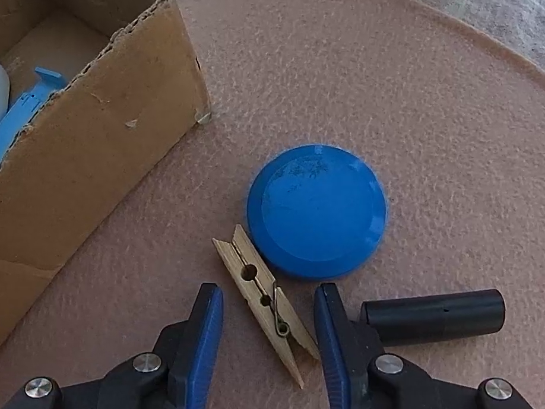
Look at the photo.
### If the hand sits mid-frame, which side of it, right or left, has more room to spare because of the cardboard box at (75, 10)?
right

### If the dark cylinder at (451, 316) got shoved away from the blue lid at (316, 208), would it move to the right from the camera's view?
yes

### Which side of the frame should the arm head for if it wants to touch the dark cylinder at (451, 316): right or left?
right

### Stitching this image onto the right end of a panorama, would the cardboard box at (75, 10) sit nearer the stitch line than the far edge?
yes

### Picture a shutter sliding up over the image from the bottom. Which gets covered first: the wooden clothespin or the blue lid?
the wooden clothespin

